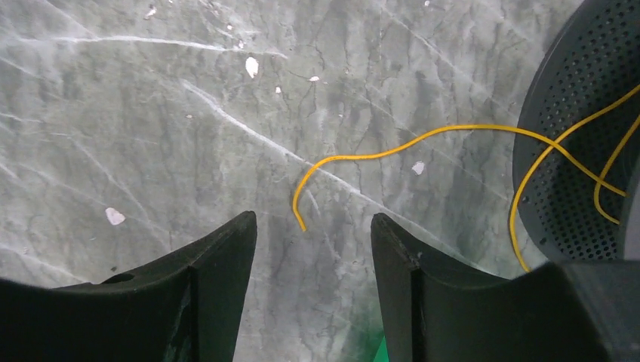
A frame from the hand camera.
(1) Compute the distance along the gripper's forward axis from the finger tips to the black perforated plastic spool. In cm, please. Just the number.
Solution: 5.6
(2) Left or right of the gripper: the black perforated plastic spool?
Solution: right
